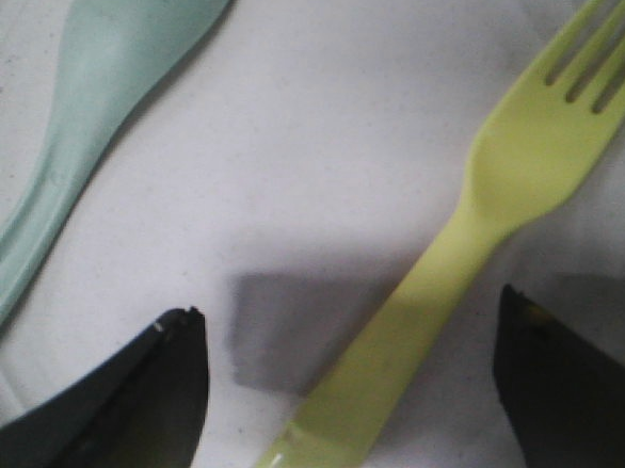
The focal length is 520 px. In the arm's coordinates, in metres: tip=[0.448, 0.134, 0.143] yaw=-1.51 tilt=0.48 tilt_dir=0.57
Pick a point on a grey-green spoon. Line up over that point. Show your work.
Grey-green spoon: pixel (141, 10)
Where the gripper would land: (361, 334)
Offset right in the image ≈ -0.047 m
Offset up in the image ≈ 0.078 m
Image right, in the arm's axes = (cos(yaw), sin(yaw)) = (cos(-1.51), sin(-1.51)) = (0.061, -0.998)
Image up, in the arm's axes = (-sin(yaw), cos(yaw)) = (0.998, 0.061)
Move = offset right × image right + offset up × image up = -0.047 × (0.061, -0.998) + 0.078 × (0.998, 0.061) = (0.075, 0.052) m
Goal = tip + move = (0.448, 0.134) + (0.075, 0.052) = (0.523, 0.186) m
Distance to move = √(0.075² + 0.052²) = 0.091 m
Lined up before the move (within 0.02 m)? 0.091 ≥ 0.02, so no
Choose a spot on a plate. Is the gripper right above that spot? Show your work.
Plate: pixel (275, 190)
Where the gripper would land: (361, 334)
Offset right in the image ≈ -0.023 m
Offset up in the image ≈ 0.035 m
Image right, in the arm's axes = (cos(yaw), sin(yaw)) = (cos(-1.51), sin(-1.51)) = (0.061, -0.998)
Image up, in the arm's axes = (-sin(yaw), cos(yaw)) = (0.998, 0.061)
Move = offset right × image right + offset up × image up = -0.023 × (0.061, -0.998) + 0.035 × (0.998, 0.061) = (0.034, 0.025) m
Goal = tip + move = (0.448, 0.134) + (0.034, 0.025) = (0.482, 0.159) m
Distance to move = √(0.034² + 0.025²) = 0.042 m
Lined up (within 0.02 m)? 0.042 ≥ 0.02, so no
